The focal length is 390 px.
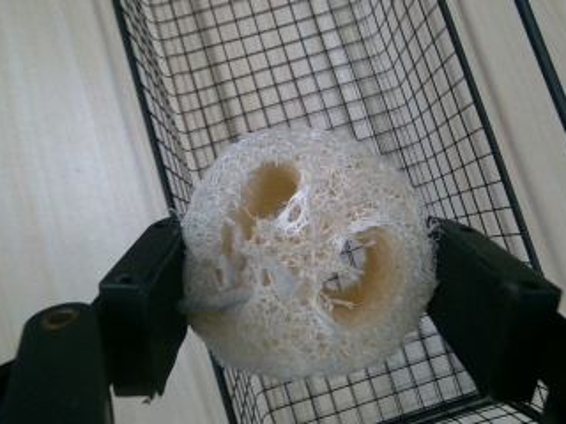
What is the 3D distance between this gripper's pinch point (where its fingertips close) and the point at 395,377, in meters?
0.172

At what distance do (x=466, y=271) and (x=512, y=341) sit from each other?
0.015 m

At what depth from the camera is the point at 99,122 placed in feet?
0.811

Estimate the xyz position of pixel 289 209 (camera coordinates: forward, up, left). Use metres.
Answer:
(0.074, 0.001, -0.001)

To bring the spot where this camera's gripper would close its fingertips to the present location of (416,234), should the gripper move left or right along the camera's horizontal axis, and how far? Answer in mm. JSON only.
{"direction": "right", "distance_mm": 22}

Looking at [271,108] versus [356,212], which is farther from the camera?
[271,108]

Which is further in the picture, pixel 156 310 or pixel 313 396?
pixel 313 396

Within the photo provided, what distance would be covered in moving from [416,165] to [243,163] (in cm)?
20.3

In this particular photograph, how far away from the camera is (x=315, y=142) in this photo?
77 millimetres

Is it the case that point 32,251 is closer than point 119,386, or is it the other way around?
point 119,386

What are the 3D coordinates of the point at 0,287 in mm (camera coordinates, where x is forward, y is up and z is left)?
(236, -48, 179)

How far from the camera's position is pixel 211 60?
0.253 meters

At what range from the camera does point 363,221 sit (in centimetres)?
7.5

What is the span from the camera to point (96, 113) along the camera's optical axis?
0.248 metres

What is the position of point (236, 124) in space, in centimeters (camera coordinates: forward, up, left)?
(25.0, 5.7, 3.1)

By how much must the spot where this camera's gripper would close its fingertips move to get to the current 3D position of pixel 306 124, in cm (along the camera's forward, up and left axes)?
(13.8, 6.3, -1.0)

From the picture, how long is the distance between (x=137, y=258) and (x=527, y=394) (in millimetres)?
75

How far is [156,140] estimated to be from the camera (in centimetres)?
16.7

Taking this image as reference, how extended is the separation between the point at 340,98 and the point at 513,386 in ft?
0.699

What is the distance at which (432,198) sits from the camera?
0.821 feet

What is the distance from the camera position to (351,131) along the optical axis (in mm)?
252

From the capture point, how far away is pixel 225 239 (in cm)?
7.3

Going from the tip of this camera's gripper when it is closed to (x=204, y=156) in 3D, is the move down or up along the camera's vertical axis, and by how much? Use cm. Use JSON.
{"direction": "up", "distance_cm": 4.3}

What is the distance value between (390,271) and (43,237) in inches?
9.41

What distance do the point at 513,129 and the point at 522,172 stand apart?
0.093ft
